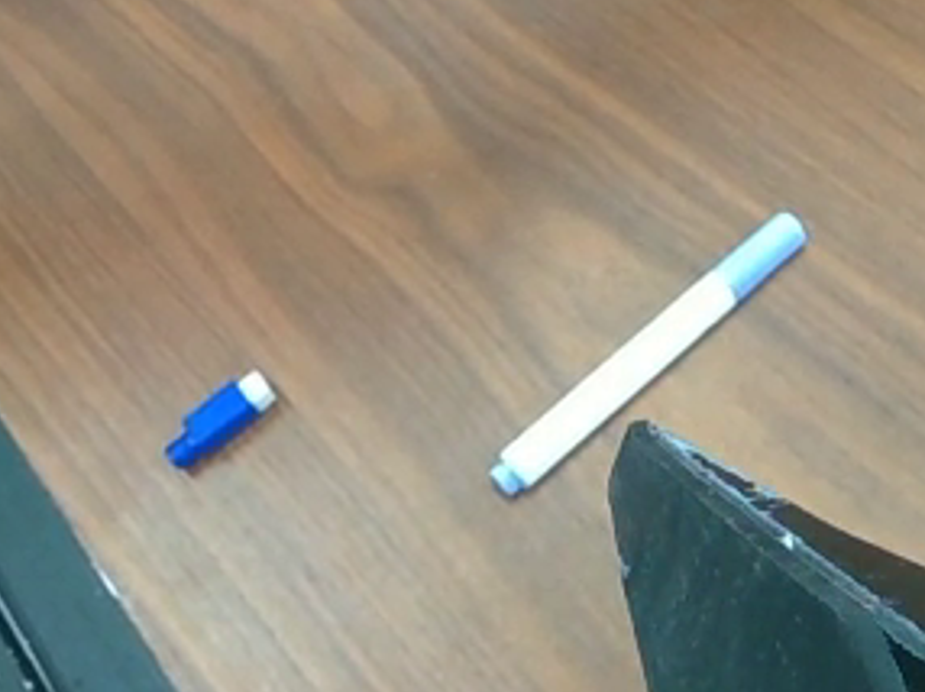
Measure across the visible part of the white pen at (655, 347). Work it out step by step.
Real span ≈ 12.4 cm
Endpoints: (497, 487), (797, 222)
Apparent span = √((797 - 497)² + (487 - 222)²) = 400 px
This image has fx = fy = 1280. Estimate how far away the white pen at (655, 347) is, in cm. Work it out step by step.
Distance from the camera = focal length × real span / apparent span = 1280 × 12.4 / 400 = 39.7 cm
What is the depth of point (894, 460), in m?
0.362
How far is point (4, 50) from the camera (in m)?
0.524
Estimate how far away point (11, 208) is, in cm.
49.0
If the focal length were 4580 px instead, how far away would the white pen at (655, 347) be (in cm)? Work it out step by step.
Distance from the camera = focal length × real span / apparent span = 4580 × 12.4 / 400 = 142.0 cm
